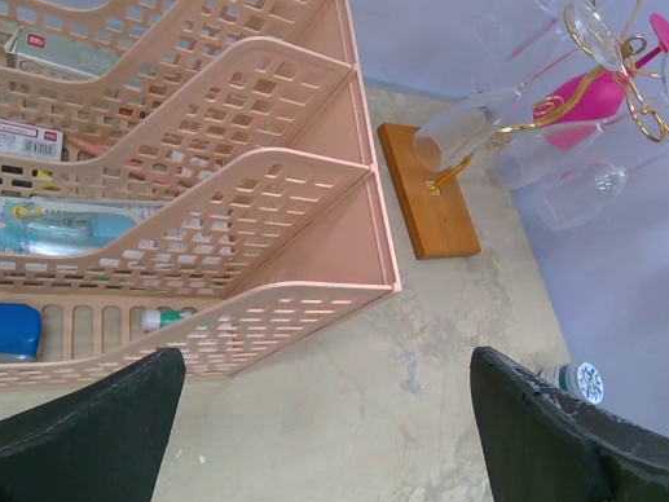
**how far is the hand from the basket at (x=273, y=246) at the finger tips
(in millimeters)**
273 mm

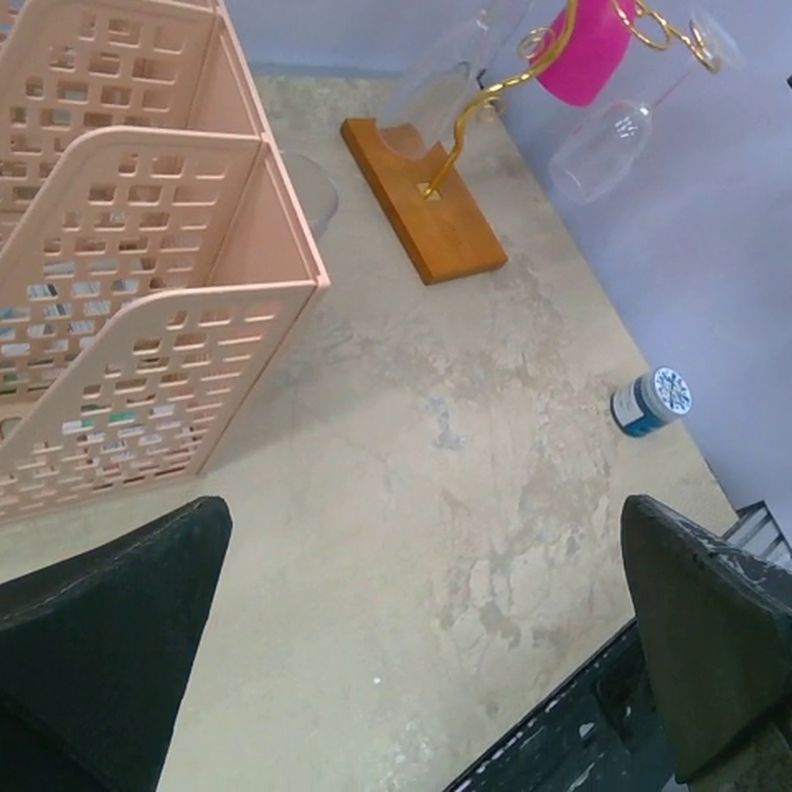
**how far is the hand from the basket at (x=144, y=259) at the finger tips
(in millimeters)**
285 mm

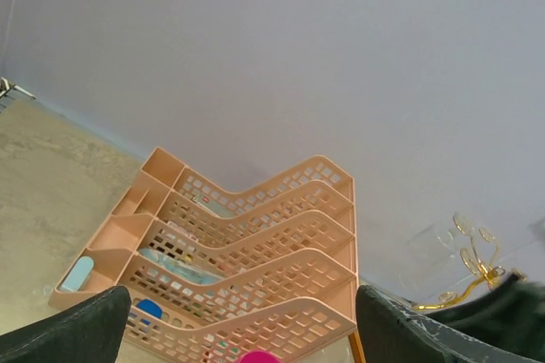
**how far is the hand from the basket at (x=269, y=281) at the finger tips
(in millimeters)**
383 mm

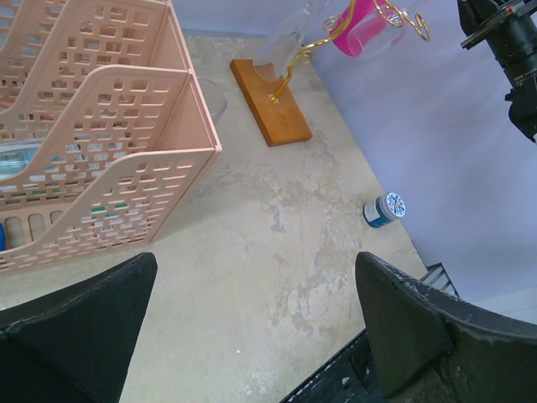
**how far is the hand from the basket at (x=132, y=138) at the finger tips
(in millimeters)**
273 mm

